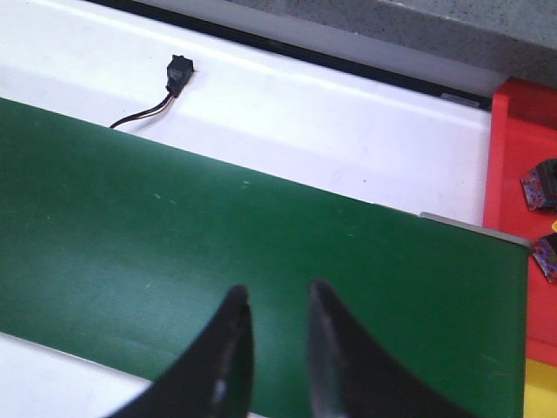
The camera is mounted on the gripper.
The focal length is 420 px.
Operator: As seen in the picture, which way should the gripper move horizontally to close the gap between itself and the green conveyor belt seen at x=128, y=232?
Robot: left
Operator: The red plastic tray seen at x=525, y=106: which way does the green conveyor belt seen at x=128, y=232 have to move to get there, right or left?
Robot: right
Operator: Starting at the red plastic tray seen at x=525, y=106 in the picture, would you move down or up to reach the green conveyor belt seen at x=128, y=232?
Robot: down
